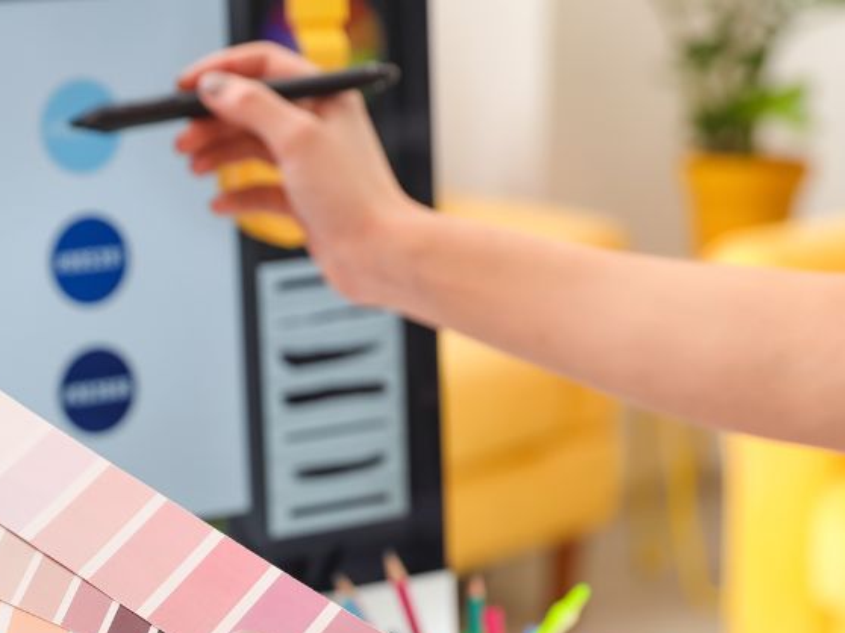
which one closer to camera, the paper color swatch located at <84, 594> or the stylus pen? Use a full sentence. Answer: Of the paper color swatch located at <84, 594> and the stylus pen, the camera is closer to the paper color swatch.
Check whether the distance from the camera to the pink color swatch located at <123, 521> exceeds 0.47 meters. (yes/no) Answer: Yes
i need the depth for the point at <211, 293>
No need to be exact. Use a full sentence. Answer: The range from the camera to the point at <211, 293> is 1.4 meters.
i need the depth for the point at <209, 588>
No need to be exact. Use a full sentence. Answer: The distance from the camera to the point at <209, 588> is 1.1 meters.
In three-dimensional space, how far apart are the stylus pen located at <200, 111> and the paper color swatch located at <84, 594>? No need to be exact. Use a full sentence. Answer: The segment joining the stylus pen located at <200, 111> and the paper color swatch located at <84, 594> has a length of 0.4 meters.
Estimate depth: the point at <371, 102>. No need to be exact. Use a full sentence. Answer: The depth of the point at <371, 102> is 1.4 meters.
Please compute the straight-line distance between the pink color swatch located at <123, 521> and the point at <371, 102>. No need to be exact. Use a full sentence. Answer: The point at <371, 102> lies at a distance from the pink color swatch located at <123, 521> of about 0.4 meters.
